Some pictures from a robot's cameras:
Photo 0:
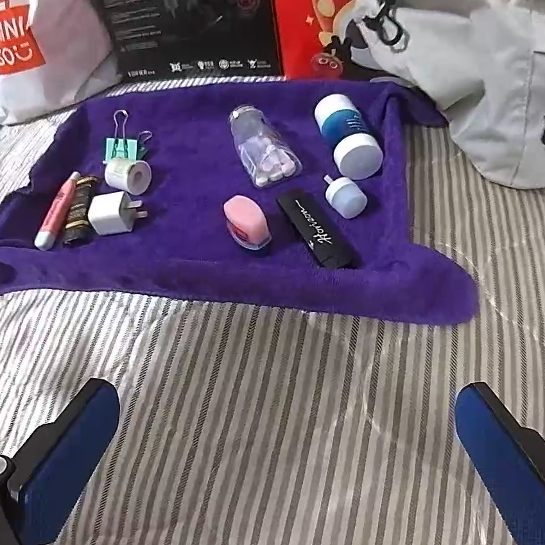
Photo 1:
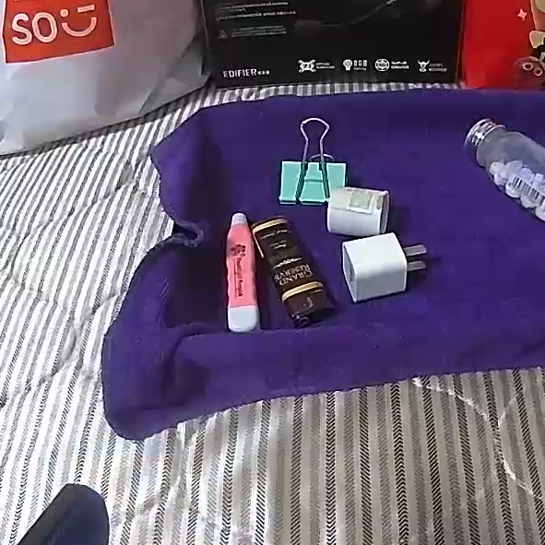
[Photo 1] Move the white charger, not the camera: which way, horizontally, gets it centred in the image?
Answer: left
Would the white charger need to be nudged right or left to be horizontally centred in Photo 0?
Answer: right
